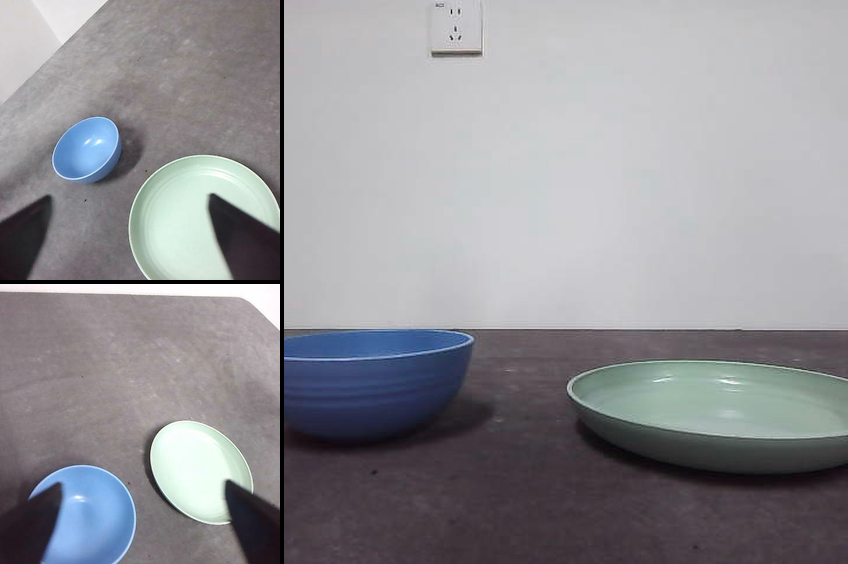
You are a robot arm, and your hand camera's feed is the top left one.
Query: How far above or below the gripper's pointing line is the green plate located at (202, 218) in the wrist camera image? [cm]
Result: 16.8 centimetres down
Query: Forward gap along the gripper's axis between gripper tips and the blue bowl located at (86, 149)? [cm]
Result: 38.1 centimetres
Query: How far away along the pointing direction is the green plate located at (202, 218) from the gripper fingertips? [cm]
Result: 20.4 centimetres
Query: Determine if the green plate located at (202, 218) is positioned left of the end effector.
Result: nope
